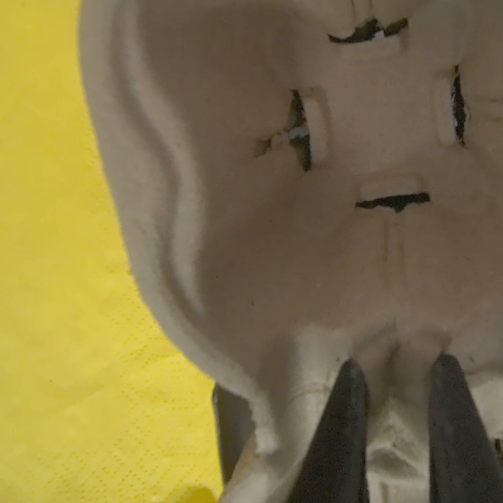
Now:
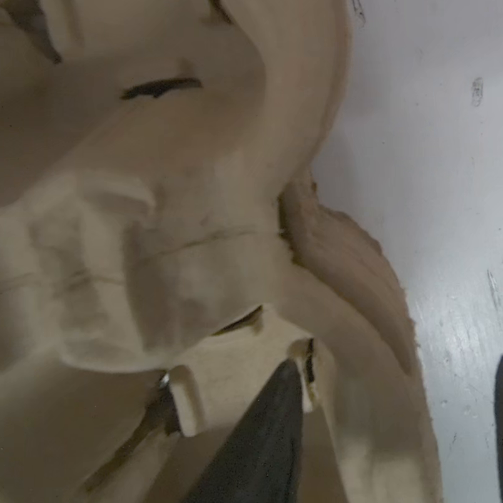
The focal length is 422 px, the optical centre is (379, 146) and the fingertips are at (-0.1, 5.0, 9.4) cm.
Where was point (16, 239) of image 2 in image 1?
[313, 352]
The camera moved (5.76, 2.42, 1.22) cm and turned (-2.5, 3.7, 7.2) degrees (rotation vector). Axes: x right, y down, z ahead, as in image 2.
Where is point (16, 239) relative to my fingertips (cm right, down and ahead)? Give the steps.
Same point in image 1: (313, 352)
Lens distortion: small
With the camera's turn undone = (313, 352) rotated by (2.5, -3.7, -7.2) degrees = (312, 340)
Parallax in x = 312 - 16 = 296 px
Pixels from centre = 312 - 379 = -67 px
Depth = (focal length * move right - pixels from centre * move ahead) / parallax = (422 * 5.76 - (-67) * 1.22) / 296 = (2430.72 - (-81.74)) / 296 = 2512.46 / 296 = 8.5 cm
Right of the camera = (x - centre x) * depth / focal length = (16 - 379) * 8.5 / 422 = -7.3 cm
Down from the camera = (y - centre y) * depth / focal length = (239 - 146) * 8.5 / 422 = 1.9 cm
Offset = (right, down, depth) - fingertips = (-7.3, 1.9, 8.5) - (-0.1, 5.0, 9.4) = (-7.2, -3.1, -0.9) cm
Between the fingers? no
